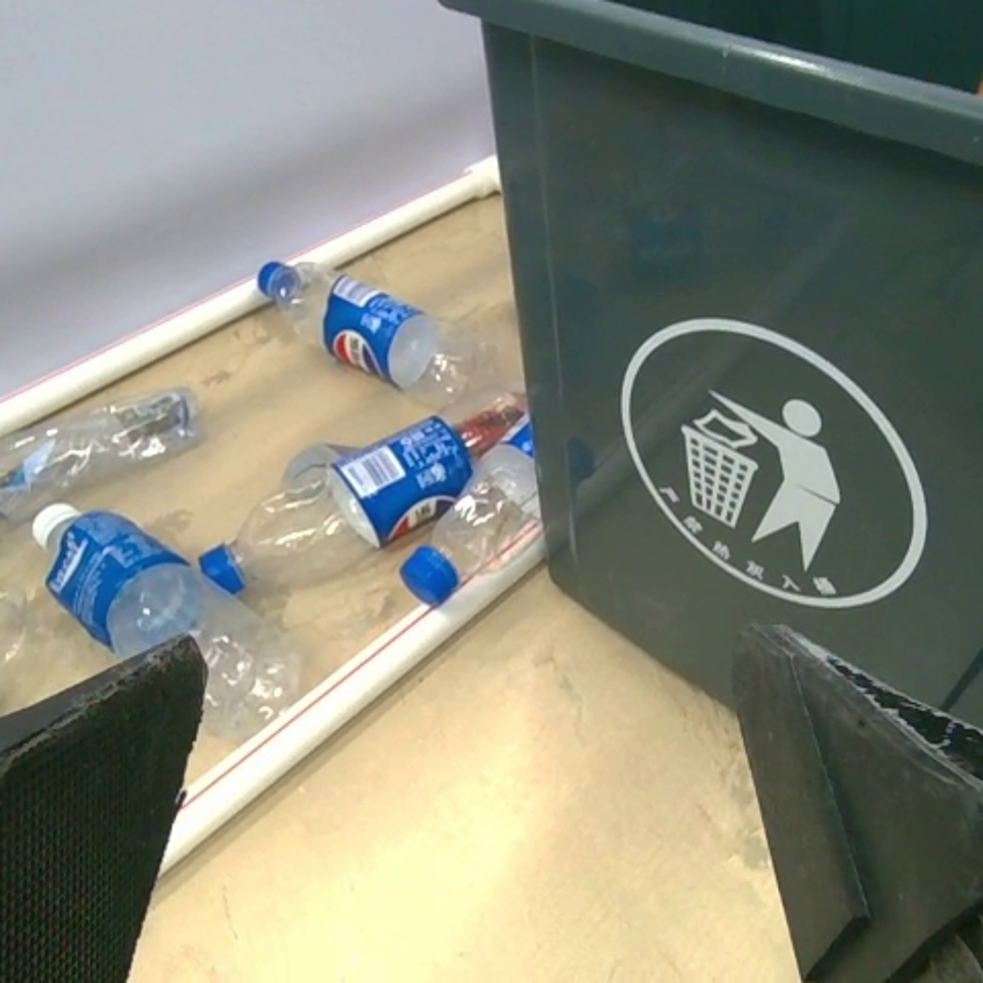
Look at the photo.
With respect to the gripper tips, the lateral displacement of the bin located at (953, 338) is 13 centimeters right.
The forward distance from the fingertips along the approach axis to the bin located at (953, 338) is 12 centimeters.
